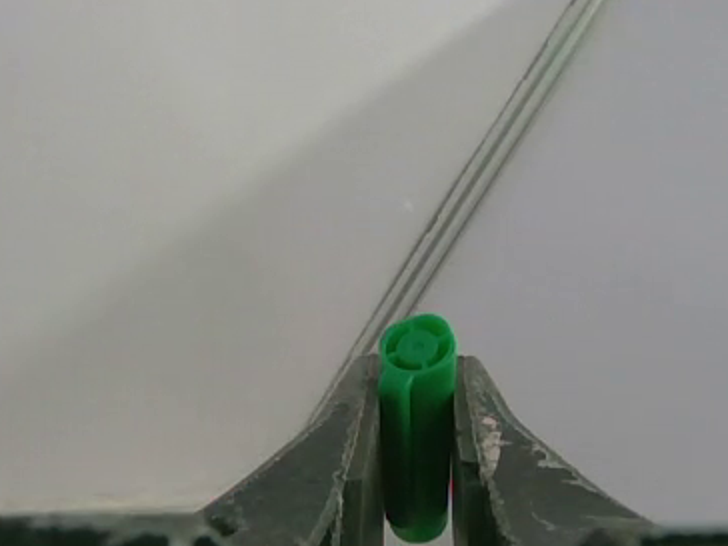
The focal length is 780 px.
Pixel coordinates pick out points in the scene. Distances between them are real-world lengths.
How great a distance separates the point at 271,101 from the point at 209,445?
0.42 meters

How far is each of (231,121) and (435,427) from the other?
584 millimetres

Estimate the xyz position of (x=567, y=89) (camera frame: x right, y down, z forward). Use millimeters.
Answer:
(250, -227, 944)

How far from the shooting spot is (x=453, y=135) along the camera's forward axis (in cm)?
91.9

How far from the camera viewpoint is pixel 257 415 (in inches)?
37.49

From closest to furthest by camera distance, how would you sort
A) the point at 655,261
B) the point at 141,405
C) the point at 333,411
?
the point at 333,411, the point at 141,405, the point at 655,261

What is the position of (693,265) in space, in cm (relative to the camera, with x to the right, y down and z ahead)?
(36.0, -0.9, 82.6)

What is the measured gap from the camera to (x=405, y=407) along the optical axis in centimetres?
12.6

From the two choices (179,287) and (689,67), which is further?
(689,67)

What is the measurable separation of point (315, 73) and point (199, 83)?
0.402ft

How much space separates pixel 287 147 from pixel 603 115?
0.40 meters

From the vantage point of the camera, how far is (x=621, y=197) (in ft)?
2.90

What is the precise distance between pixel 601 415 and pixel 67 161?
0.60 m

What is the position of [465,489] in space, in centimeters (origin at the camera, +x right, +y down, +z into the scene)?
(1.2, 2.5, 9.1)

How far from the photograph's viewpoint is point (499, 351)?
0.93 metres

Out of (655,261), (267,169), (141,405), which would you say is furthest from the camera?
(655,261)

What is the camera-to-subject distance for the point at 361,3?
0.70 m

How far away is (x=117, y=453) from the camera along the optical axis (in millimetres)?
811

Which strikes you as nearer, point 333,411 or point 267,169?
point 333,411

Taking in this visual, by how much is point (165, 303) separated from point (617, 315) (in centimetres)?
48.4

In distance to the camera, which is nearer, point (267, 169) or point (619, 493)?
point (267, 169)

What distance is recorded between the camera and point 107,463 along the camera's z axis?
31.93 inches

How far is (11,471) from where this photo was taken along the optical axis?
724 millimetres
